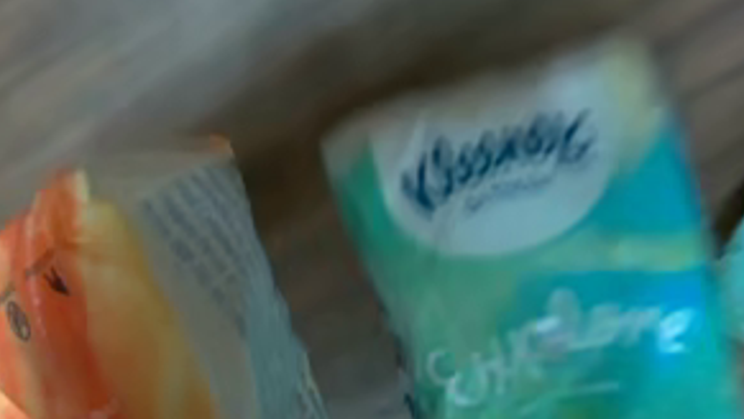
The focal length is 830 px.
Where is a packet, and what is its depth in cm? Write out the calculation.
Location: (510, 180)
Edges: (398, 337), (710, 245)
Size in the image = sqrt((710 - 398)**2 + (337 - 245)**2) = 325 px
Real size ~ 5.2 cm
Depth = focal length * real size / size in the image = 830 * 5.2 / 325 = 13.3 cm
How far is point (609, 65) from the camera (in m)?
0.132
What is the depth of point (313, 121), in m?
0.156
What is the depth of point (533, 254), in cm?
13.3
